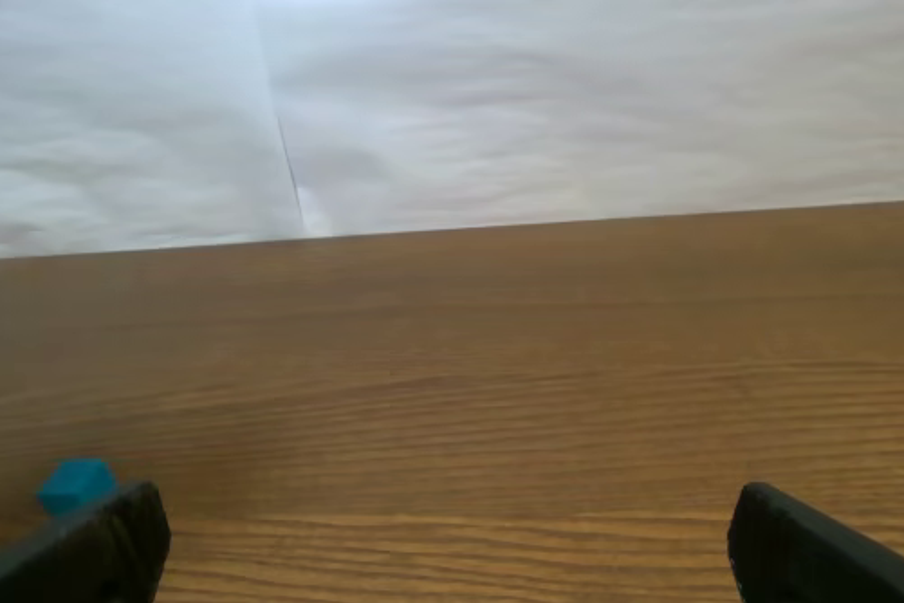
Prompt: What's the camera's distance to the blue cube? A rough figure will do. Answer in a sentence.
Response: It's 33 centimeters away.

